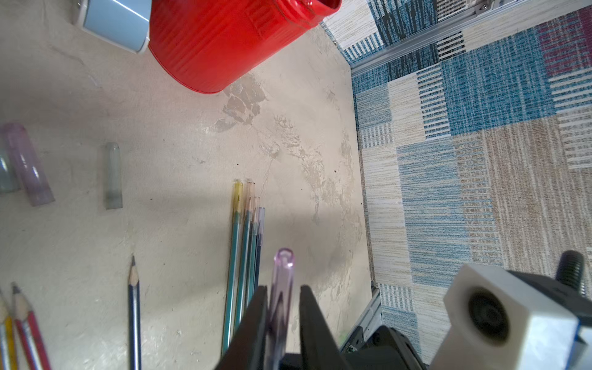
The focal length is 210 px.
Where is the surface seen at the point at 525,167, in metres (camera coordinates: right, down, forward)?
(0.566, -0.027, 0.488)

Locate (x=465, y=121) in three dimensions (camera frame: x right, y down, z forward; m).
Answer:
(0.486, -0.146, 0.558)

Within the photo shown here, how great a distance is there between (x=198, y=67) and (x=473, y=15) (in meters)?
0.761

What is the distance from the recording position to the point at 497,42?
1.732 feet

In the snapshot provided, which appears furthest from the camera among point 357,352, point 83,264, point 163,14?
point 163,14

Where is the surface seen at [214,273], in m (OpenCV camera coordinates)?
(-0.075, 0.093, 0.218)

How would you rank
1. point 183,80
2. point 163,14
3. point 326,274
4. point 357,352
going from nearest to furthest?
point 357,352, point 163,14, point 183,80, point 326,274

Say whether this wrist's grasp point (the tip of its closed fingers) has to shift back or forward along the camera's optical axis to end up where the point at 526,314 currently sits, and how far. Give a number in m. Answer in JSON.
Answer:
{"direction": "back", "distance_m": 0.021}

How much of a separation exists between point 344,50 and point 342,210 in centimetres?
49.7

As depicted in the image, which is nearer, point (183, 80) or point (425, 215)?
point (183, 80)

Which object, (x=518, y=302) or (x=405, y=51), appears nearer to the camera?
(x=518, y=302)

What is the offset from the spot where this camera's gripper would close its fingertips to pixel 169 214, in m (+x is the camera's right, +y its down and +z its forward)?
(-0.107, -0.021, 0.095)

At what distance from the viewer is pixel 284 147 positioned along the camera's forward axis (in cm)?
35.1

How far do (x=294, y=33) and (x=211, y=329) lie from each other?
0.265 metres

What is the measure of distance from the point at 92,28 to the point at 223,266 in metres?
0.215

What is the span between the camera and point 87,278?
0.468ft

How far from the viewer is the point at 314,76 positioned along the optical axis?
18.82 inches

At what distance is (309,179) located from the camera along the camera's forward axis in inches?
15.97

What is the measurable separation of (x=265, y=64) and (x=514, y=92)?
2.028ft

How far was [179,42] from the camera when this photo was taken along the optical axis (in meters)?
0.177

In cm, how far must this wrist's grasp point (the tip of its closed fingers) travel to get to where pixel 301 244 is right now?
26.5

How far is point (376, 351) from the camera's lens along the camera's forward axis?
0.131m

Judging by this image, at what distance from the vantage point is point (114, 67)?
16.9cm

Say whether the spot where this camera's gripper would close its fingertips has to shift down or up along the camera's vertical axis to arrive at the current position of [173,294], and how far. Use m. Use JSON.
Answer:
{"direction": "down", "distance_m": 0.046}

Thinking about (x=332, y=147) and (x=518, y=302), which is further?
(x=332, y=147)

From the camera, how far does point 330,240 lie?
443 mm

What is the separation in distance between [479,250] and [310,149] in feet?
1.676
